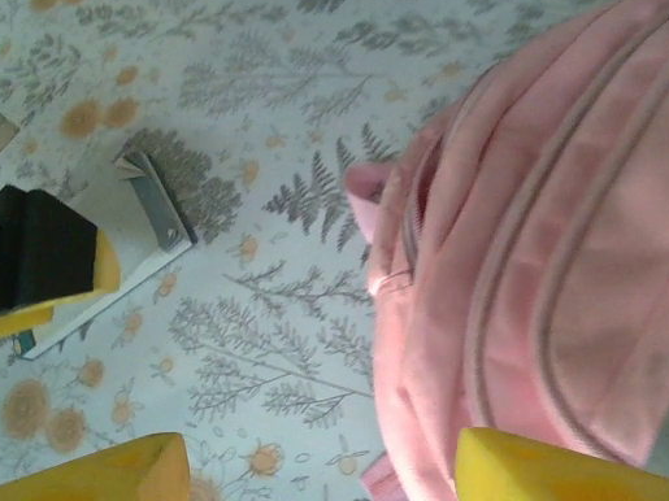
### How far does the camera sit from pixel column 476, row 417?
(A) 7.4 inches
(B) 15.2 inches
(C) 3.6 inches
(A)

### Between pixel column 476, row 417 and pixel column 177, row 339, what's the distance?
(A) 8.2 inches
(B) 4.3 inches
(A)

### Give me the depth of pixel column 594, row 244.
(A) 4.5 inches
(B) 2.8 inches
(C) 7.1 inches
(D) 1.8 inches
(C)

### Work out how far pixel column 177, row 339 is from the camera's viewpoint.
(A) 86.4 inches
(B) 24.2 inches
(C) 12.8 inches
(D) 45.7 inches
(C)

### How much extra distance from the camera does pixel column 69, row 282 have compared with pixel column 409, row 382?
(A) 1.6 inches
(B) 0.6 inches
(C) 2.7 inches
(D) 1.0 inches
(A)

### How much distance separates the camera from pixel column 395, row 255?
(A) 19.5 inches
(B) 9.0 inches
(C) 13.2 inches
(B)

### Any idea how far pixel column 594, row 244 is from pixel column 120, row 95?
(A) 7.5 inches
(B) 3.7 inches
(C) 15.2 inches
(C)

